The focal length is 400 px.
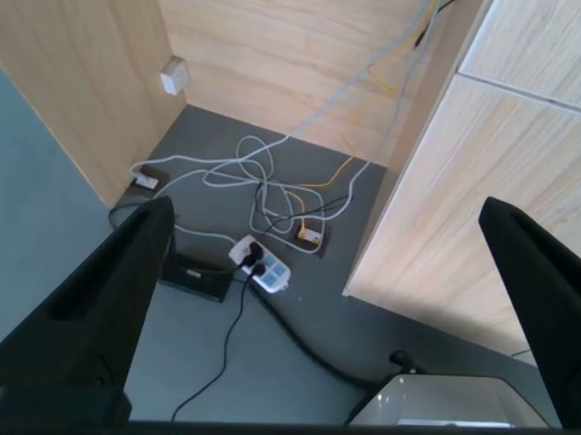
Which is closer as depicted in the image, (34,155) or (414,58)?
(414,58)

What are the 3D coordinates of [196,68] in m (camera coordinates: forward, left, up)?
(1.163, 0.266, 0.426)

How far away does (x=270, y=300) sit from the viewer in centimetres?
102.8

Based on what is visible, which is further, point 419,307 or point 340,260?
point 340,260

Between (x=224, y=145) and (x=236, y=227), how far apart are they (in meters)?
0.28

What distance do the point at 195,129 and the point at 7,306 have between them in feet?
2.21

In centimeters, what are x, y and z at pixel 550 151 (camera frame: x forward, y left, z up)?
(44.4, -29.1, 7.4)

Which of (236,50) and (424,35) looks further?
(236,50)

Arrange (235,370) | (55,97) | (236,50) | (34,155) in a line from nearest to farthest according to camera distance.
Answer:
(55,97) < (235,370) < (236,50) < (34,155)

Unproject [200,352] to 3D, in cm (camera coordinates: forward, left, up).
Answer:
(96.1, 21.3, -32.1)

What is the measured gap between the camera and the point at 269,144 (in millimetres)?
1234

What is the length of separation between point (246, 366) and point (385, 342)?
13.58 inches

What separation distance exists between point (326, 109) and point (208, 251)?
501 millimetres

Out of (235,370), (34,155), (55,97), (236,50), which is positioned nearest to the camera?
(55,97)

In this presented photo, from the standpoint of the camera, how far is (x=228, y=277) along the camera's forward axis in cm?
103.1

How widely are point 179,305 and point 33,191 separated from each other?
0.53 meters

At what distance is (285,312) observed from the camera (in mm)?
1014

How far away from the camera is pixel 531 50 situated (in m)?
0.36

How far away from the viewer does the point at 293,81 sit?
3.538 ft

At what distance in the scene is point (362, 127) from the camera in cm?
112.1

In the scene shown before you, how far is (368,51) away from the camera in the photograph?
929 millimetres

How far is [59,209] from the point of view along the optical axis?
1108mm

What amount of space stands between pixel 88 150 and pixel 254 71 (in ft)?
1.53
